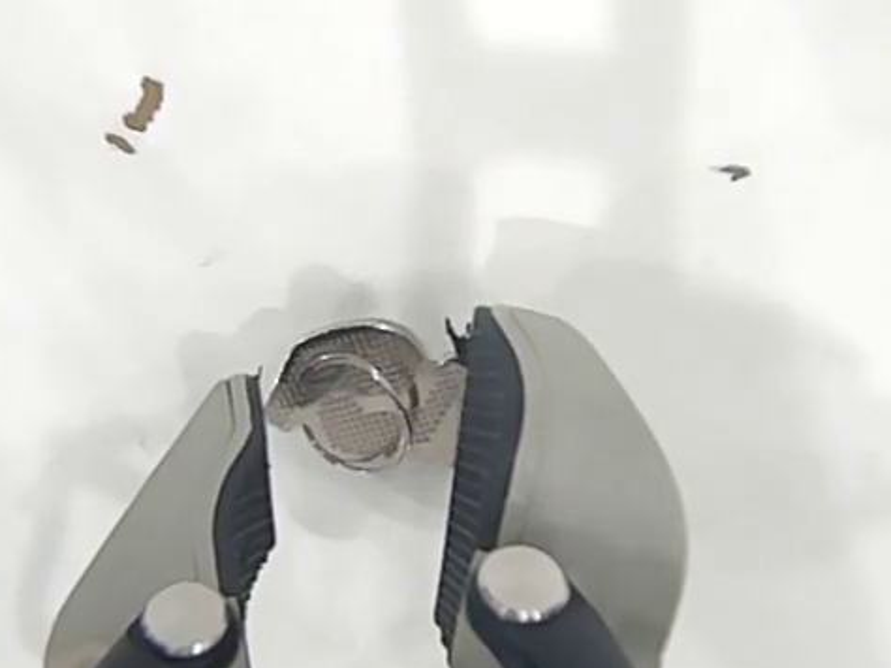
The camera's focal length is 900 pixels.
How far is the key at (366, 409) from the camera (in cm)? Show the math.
Real size ≈ 2.2 cm
Endpoints: (342, 468), (401, 327)
Apparent size = √((401 − 342)² + (468 − 327)²) = 153 px
Distance = focal length × real size ÷ apparent size = 900 × 2.2 ÷ 153 = 12.9 cm
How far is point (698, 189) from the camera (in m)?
0.112
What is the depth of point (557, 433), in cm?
9.7
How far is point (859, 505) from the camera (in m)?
0.130
